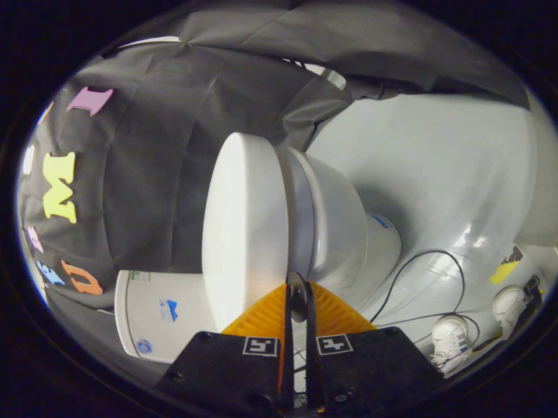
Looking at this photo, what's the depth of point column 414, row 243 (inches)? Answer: 13.0 in
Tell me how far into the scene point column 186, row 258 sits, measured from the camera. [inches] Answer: 42.2 in
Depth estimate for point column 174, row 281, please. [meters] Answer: 0.486 m
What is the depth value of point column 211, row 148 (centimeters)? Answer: 87.2 cm
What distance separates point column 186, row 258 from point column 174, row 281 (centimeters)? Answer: 65.4 cm
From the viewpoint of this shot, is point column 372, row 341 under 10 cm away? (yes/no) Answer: Yes
